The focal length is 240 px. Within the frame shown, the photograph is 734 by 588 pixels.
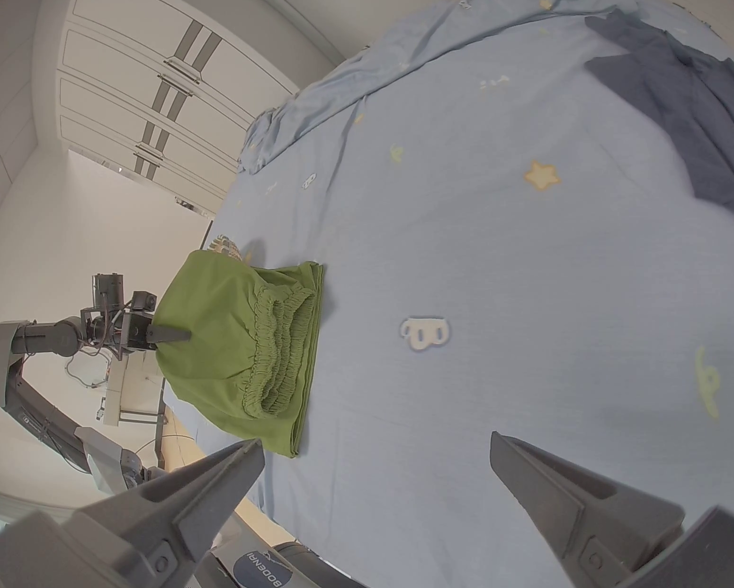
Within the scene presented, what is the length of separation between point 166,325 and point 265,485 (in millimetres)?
278

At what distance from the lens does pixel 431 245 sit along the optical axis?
0.258 m

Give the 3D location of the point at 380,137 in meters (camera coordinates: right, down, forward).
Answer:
(0.024, -0.286, 0.410)

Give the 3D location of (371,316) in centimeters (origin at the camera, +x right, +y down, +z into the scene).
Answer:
(0.6, 2.5, 27.2)

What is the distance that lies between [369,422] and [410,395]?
0.176 feet

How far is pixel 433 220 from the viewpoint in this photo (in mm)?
269

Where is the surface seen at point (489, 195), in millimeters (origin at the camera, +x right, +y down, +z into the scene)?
(129, -107, 237)

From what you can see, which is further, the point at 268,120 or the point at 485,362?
the point at 268,120

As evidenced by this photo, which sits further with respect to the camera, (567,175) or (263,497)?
(263,497)

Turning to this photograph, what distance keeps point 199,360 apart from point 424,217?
1.153 ft

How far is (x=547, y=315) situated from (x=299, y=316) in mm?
284

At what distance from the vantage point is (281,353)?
0.987 ft

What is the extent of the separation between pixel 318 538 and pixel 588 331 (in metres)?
0.344

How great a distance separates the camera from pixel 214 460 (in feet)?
0.192

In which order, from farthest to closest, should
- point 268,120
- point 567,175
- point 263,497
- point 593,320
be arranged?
point 268,120, point 263,497, point 567,175, point 593,320

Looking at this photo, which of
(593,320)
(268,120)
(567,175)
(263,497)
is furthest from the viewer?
(268,120)

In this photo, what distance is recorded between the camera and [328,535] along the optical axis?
0.192 m

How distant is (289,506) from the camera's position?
0.778 feet

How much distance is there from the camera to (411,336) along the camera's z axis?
9.19 inches

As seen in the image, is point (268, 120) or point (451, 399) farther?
point (268, 120)

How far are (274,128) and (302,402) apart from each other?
97.6 cm

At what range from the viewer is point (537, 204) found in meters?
0.201

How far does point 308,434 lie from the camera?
0.263 m
